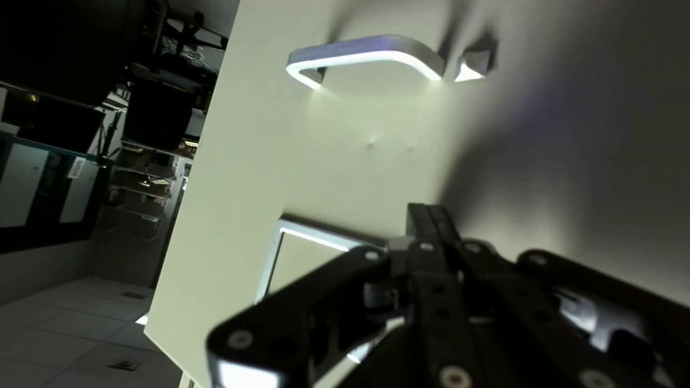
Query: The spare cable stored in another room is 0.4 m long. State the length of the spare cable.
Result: 0.4 m
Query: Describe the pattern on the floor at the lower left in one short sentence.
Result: The floor is laid out in pale square tiles with visible lines between them.
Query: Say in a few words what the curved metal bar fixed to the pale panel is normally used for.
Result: Pulling a door or drawer open
Query: Looking at this photo, what's the depth of the spot at (x=626, y=227)? Use mm.
Result: about 139 mm
Query: what depth is the spot at (x=475, y=64) at
Use mm.
Result: about 180 mm
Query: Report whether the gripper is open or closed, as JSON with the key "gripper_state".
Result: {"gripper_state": "closed"}
